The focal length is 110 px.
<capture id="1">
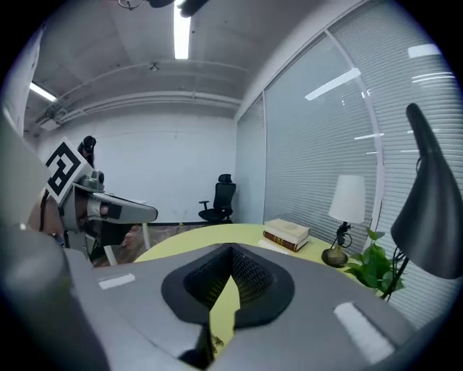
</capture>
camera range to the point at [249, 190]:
1.8 m
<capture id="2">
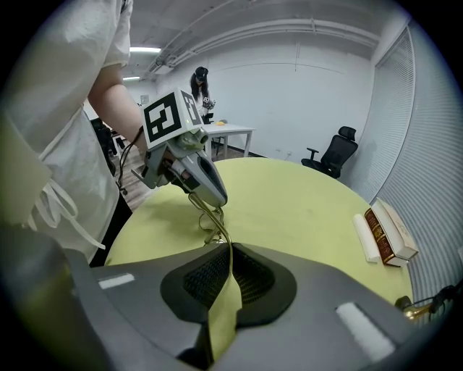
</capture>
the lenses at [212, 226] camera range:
0.2 m
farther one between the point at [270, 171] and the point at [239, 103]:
The point at [239, 103]
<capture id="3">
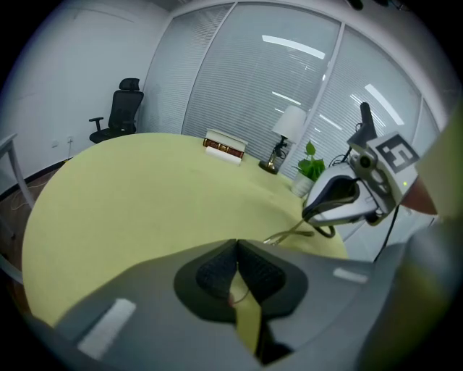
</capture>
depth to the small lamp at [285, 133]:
0.5 m
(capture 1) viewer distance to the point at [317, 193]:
0.7 m
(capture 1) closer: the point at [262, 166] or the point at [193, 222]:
The point at [262, 166]
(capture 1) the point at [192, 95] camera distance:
1.7 m
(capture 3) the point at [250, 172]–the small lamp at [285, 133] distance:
0.3 m
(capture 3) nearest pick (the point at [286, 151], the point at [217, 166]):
The point at [217, 166]
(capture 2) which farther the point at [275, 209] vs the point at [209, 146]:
The point at [209, 146]
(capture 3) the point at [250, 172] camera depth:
0.5 m
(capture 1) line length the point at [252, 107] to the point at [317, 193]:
1.7 m
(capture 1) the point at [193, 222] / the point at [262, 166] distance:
2.0 m
